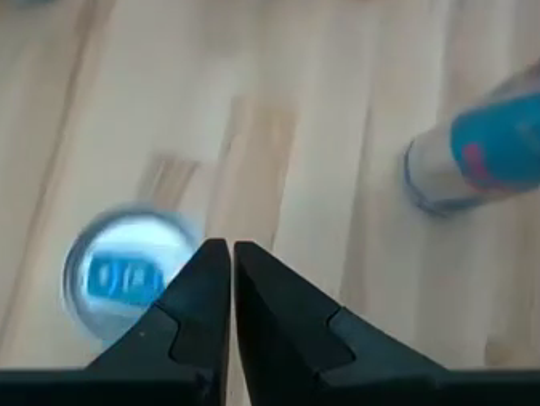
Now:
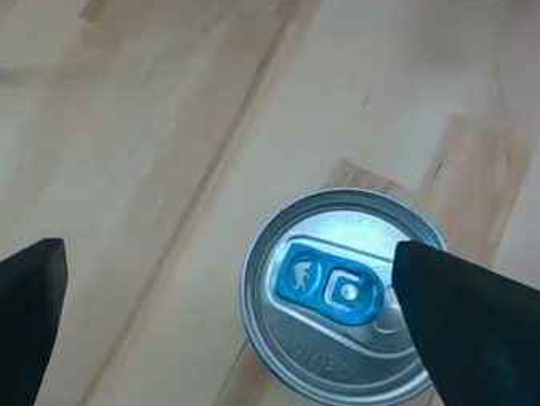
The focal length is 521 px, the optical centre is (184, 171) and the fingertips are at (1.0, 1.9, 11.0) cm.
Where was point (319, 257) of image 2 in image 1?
[113, 262]
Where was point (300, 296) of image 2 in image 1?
[106, 290]
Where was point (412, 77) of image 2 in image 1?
[200, 70]
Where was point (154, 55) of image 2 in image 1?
out of view
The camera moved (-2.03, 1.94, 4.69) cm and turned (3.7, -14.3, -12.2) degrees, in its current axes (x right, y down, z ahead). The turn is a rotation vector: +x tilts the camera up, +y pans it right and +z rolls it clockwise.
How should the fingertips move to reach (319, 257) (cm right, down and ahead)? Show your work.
In image 1: (113, 262)
Lens distortion: small
Without the rotation = (113, 262) rotated by (-3.7, 14.3, 12.2) degrees = (221, 293)
Parallax in x = 221 - 319 = -98 px
Pixels from centre = 221 - 184 = 37 px
Depth = (focal length * move right - pixels from centre * move ahead) / parallax = (521 * (-2.03) - 37 * 4.69) / (-98) = (-1057.63 - 173.53) / (-98) = -1231.16 / (-98) = 12.6 cm
Right of the camera = (x - centre x) * depth / focal length = (319 - 184) * 12.6 / 521 = 3.3 cm
Down from the camera = (y - centre y) * depth / focal length = (257 - 171) * 12.6 / 521 = 2.1 cm
From the fingertips = (right, down, depth) - fingertips = (3.3, 2.1, 12.6) - (1.0, 1.9, 11.0) = (2.3, 0.2, 1.6) cm
Between the fingers? maybe
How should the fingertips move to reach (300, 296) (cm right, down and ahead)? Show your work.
In image 1: (106, 290)
Lens distortion: small
Without the rotation = (106, 290) rotated by (-3.7, 14.3, 12.2) degrees = (209, 319)
Parallax in x = 209 - 300 = -91 px
Pixels from centre = 209 - 184 = 25 px
Depth = (focal length * move right - pixels from centre * move ahead) / parallax = (521 * (-2.03) - 25 * 4.69) / (-91) = (-1057.63 - 117.25) / (-91) = -1174.88 / (-91) = 12.9 cm
Right of the camera = (x - centre x) * depth / focal length = (300 - 184) * 12.9 / 521 = 2.9 cm
Down from the camera = (y - centre y) * depth / focal length = (296 - 171) * 12.9 / 521 = 3.1 cm
From the fingertips = (right, down, depth) - fingertips = (2.9, 3.1, 12.9) - (1.0, 1.9, 11.0) = (1.9, 1.2, 1.9) cm
Between the fingers? no
